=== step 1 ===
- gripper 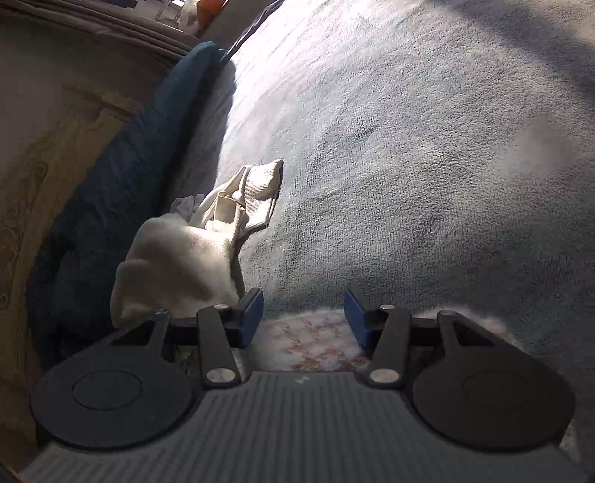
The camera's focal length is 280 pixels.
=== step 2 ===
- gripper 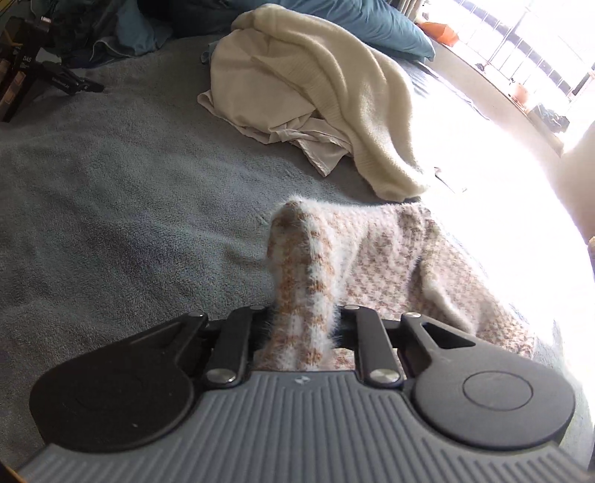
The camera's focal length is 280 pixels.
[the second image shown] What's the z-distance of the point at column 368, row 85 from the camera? About 38.2 centimeters.
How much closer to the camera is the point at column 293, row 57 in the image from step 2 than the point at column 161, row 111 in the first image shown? 37.6 centimeters.
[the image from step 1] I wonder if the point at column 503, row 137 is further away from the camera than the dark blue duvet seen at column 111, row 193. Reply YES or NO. NO.
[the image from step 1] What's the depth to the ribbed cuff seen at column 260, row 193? About 31.7 centimeters.
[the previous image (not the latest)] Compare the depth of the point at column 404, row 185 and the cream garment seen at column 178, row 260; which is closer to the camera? The point at column 404, row 185.
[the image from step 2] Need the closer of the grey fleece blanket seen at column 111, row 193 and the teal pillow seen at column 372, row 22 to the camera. The grey fleece blanket.
